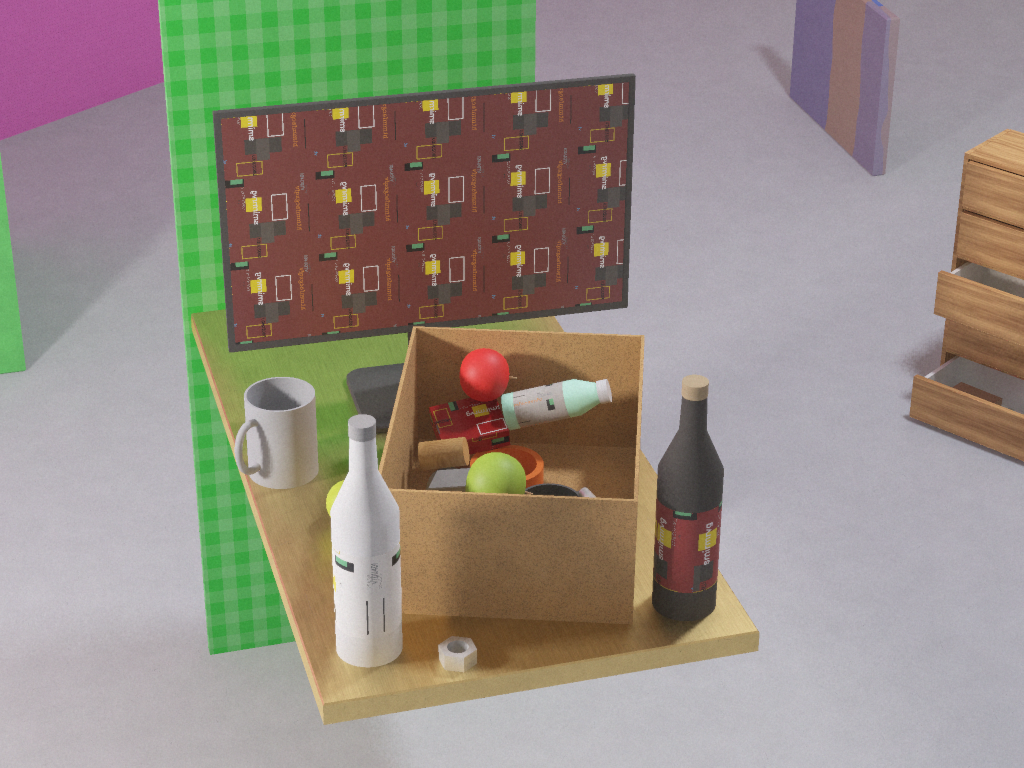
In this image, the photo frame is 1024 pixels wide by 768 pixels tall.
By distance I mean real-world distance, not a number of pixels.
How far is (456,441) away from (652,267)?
2104mm

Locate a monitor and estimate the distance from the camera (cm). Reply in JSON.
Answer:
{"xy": [423, 214], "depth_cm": 288.5}

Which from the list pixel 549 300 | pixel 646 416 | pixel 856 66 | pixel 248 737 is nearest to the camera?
pixel 549 300

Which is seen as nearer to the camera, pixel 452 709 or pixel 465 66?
pixel 465 66

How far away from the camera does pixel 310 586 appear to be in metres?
2.623

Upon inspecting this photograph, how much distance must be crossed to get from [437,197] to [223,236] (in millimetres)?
284

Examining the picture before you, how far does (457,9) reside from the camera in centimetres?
312.4

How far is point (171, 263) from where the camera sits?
4.782 metres

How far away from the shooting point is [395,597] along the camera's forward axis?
2.459 meters

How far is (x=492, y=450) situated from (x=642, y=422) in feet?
4.651

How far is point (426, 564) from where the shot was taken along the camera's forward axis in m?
2.539

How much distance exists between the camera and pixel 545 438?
2.905m

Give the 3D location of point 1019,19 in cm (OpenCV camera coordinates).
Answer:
(142.7, -102.5, 615.8)

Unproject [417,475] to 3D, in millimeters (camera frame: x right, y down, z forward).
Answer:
(-122, 119, 2838)

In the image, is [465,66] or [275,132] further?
[465,66]

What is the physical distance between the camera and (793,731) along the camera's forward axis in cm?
337.4

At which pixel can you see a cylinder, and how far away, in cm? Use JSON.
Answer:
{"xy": [443, 453], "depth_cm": 272.9}

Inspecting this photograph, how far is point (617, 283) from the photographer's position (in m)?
3.009

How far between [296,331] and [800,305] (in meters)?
1.925
